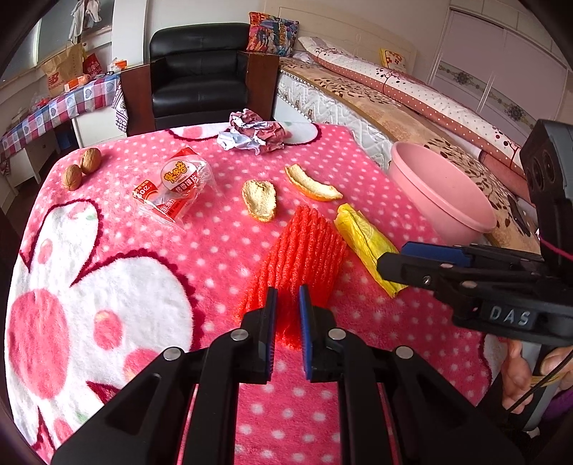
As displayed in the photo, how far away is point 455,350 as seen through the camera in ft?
0.44

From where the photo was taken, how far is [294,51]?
1.29 meters

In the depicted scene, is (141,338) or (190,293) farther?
(190,293)

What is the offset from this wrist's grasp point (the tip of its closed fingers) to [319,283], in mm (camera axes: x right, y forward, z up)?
(21, 10, 4)

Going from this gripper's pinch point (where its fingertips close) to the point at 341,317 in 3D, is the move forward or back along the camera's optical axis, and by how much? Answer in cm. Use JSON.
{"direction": "forward", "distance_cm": 2.3}

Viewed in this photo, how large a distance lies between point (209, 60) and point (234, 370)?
1738mm

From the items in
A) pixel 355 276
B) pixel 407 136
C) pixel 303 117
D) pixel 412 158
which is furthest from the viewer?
pixel 303 117

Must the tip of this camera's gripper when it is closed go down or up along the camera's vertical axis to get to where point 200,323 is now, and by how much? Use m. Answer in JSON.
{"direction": "down", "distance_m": 0.025}

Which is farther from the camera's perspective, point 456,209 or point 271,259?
point 456,209

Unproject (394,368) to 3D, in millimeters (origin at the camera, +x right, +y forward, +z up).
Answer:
(37, 60, -46)

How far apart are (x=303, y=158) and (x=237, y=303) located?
0.691 feet

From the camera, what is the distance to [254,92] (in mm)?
1093

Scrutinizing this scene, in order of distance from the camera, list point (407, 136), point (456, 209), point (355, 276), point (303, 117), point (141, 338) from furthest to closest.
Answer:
1. point (303, 117)
2. point (407, 136)
3. point (456, 209)
4. point (355, 276)
5. point (141, 338)

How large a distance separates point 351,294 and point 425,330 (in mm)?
77

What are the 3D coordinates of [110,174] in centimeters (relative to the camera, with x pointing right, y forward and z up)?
(-23.1, 21.0, 8.1)

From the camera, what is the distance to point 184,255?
6.50 inches

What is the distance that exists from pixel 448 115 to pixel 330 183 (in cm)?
66.3

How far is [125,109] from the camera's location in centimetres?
81.6

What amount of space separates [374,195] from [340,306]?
6.29 inches

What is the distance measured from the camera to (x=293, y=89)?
3.202ft

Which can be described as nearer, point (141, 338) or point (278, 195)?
point (141, 338)

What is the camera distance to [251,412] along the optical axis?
0.326ft

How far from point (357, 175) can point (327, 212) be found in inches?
3.81

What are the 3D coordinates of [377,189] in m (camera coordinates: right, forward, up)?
(0.116, 0.264, 0.060)

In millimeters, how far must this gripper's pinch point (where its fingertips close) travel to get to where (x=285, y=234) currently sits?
41

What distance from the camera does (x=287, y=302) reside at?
0.420 ft

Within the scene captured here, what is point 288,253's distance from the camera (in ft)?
0.47
